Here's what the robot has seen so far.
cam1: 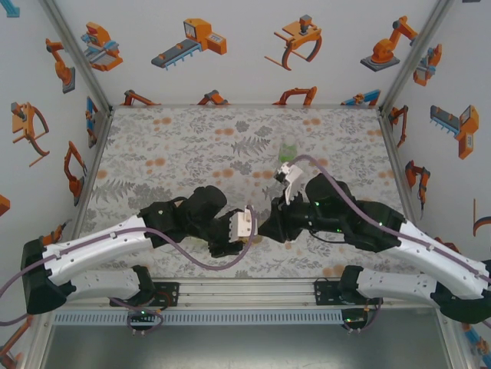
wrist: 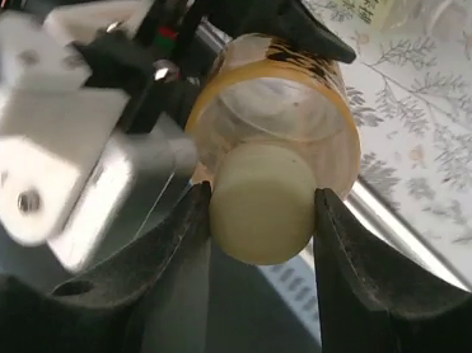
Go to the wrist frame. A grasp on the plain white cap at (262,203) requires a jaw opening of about 1.1 inches.
